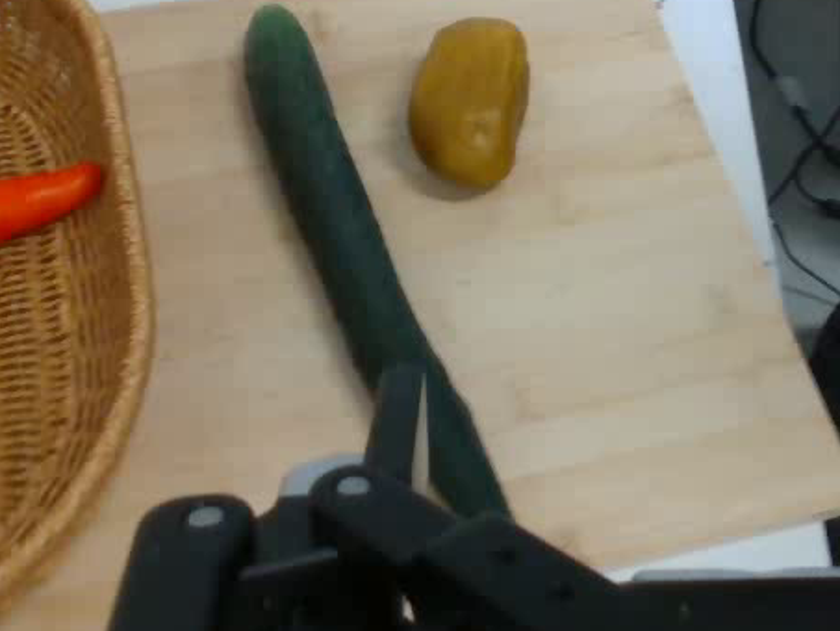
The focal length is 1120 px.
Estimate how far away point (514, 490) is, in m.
0.493
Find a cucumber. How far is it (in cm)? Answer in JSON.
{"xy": [336, 223], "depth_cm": 52.1}
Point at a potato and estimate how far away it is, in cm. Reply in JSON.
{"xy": [470, 101], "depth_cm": 54.2}
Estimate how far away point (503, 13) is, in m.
0.632
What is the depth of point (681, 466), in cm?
50.3
